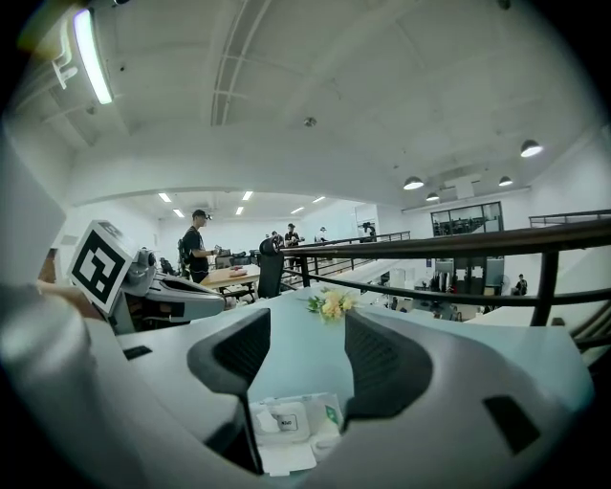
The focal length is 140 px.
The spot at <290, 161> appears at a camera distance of 8.8 ft.
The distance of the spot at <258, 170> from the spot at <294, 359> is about 9.2 ft.
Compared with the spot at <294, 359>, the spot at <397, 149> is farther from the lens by 8.8 ft.
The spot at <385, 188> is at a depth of 14.7 ft.
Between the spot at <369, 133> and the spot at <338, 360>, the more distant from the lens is the spot at <369, 133>.
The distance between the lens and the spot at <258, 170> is 7.9 ft.
